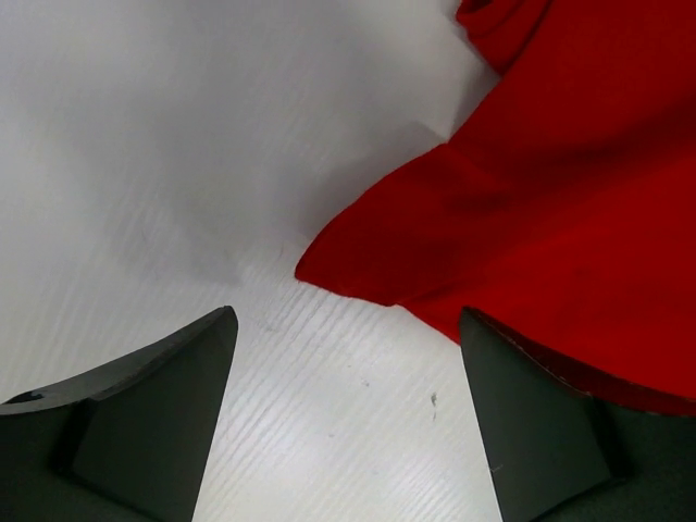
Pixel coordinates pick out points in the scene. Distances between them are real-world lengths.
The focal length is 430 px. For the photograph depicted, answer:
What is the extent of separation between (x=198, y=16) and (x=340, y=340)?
0.404 ft

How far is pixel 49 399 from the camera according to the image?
71 millimetres

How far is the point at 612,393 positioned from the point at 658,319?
0.434ft

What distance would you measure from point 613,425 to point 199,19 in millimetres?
143

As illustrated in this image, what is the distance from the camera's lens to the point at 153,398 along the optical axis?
0.088 meters

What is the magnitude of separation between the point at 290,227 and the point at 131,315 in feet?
0.235

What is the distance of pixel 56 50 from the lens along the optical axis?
0.126 metres

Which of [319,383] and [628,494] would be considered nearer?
[628,494]

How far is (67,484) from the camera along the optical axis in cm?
6.3

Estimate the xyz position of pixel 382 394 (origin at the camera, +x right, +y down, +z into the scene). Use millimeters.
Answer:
(14, 56, 188)

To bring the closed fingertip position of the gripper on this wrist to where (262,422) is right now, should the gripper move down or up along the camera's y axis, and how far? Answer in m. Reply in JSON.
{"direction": "down", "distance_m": 0.052}

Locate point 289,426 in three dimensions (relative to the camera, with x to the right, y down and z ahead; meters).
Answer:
(-0.027, 0.072, 0.192)

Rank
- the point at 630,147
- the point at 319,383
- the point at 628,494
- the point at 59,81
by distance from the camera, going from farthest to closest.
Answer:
the point at 319,383 → the point at 630,147 → the point at 59,81 → the point at 628,494

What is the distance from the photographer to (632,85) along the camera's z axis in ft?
0.465

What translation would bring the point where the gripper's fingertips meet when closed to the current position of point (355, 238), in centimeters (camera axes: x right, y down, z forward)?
(0.3, -2.8, 0.4)

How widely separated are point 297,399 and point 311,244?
7.4cm

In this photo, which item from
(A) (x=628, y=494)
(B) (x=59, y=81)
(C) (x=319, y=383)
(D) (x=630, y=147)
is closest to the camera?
(A) (x=628, y=494)

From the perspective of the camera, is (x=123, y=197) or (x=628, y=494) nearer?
(x=628, y=494)

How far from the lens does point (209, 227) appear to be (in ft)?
0.499

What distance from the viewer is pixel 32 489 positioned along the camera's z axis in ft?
0.192

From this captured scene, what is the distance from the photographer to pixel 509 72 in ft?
0.449

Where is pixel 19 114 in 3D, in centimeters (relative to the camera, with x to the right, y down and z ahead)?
(-10.4, -4.8, 13.2)

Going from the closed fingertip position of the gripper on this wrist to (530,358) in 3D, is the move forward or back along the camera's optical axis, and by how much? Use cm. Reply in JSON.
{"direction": "back", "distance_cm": 5.3}

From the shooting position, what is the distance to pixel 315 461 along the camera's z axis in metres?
0.202

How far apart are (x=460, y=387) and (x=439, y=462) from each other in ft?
0.151

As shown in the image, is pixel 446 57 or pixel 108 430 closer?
pixel 108 430

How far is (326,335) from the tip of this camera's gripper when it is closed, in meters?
0.028
